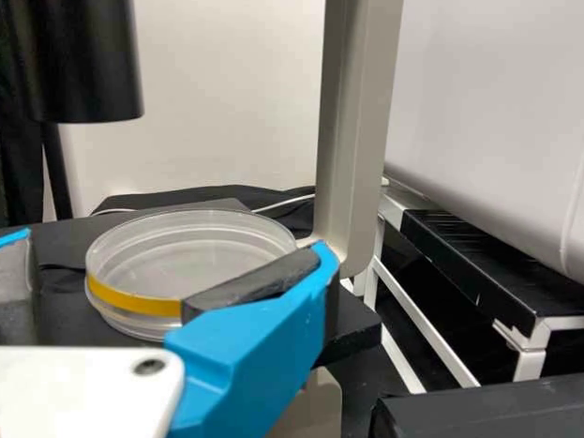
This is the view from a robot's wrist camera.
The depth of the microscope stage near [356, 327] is 0.165 m.
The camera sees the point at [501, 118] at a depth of 0.238 m.
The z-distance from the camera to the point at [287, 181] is 0.731 m.
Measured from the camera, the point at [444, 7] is 0.287 m away.
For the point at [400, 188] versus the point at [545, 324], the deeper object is the point at [400, 188].
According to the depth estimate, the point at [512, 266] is 0.252 m from the camera.
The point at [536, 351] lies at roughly 0.209 m from the camera.
